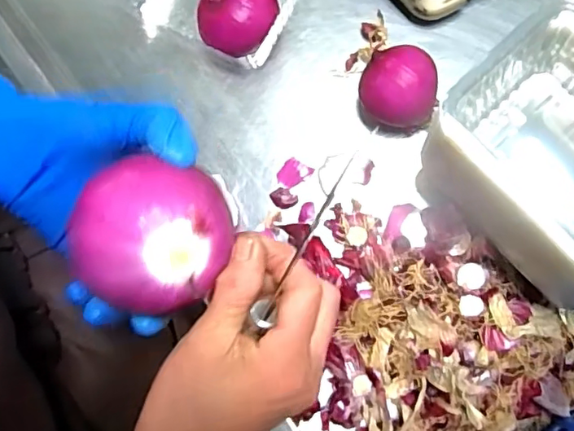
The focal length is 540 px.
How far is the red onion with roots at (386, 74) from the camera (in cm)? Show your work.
Opposite edges: (379, 13), (379, 131)
Real size ≈ 10.5 cm
Size in pixels = 131 − 13 = 118 px
Distance = focal length × real size / size in pixels = 540 × 10.5 / 118 = 48.1 cm
